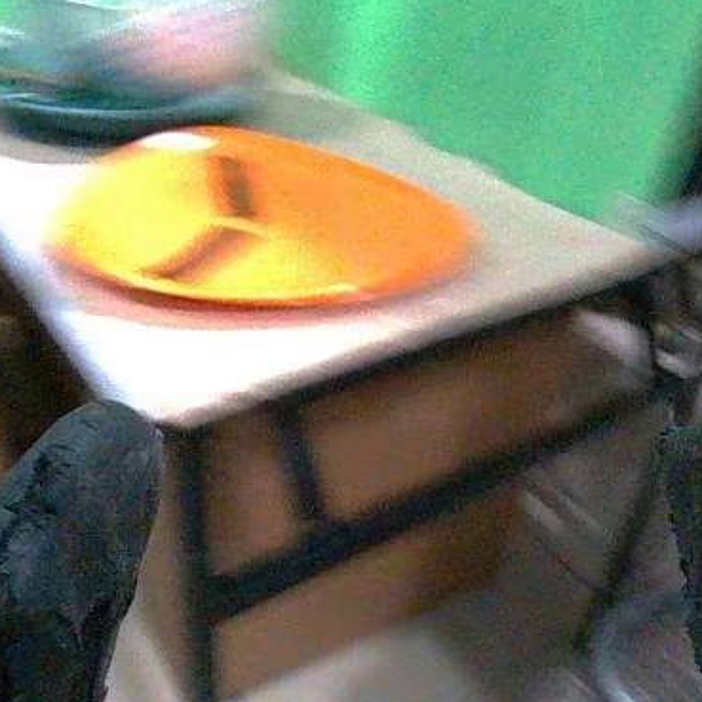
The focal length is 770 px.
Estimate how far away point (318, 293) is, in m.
0.35
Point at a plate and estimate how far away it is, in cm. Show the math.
Location: (210, 212)
Endpoints: (75, 195), (473, 247)
Size in pixels = sqrt((473 - 75)**2 + (247 - 195)**2) = 401 px
Physical size ~ 21.8 cm
Depth = focal length * physical size / size in pixels = 770 * 21.8 / 401 = 41.9 cm
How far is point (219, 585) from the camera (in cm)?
43.7
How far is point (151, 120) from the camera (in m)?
0.50
